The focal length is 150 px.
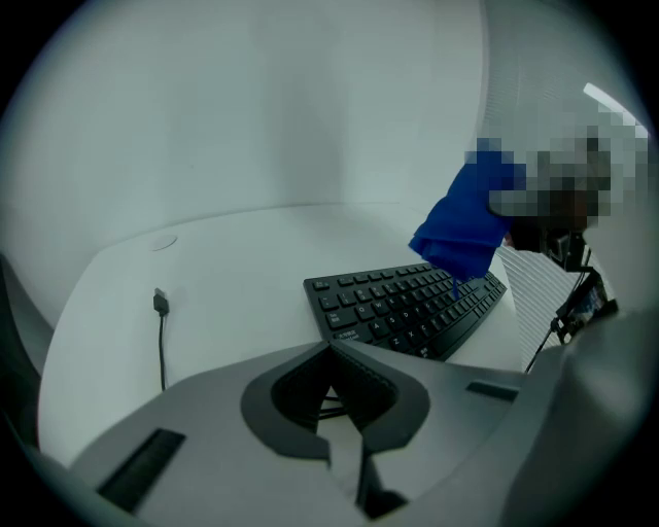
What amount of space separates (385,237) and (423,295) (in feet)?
0.704

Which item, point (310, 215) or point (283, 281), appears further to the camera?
point (310, 215)

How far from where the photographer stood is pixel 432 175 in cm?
63.3

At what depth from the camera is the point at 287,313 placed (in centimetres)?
16.0

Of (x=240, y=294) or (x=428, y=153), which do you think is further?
(x=428, y=153)

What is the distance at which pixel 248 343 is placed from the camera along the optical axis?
0.125 m

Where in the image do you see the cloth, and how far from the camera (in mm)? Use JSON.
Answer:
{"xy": [462, 230], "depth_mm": 119}

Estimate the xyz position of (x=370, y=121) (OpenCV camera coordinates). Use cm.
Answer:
(13.6, -48.0, 41.0)

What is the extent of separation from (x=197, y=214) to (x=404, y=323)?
43.6 centimetres

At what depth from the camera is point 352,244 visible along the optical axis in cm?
30.2

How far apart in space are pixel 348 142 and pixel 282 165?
9.15 inches

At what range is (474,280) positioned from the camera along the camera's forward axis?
232mm

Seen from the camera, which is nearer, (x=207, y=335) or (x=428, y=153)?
(x=207, y=335)

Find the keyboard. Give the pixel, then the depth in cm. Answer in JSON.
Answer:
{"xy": [402, 310], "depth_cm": 15.5}

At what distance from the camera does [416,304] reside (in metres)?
0.166

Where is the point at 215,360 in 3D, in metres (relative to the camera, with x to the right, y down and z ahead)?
(-0.100, 0.085, 0.104)

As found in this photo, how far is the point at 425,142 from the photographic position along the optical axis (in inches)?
23.16

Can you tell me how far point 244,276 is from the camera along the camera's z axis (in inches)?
7.47

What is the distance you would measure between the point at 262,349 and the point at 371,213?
493 mm
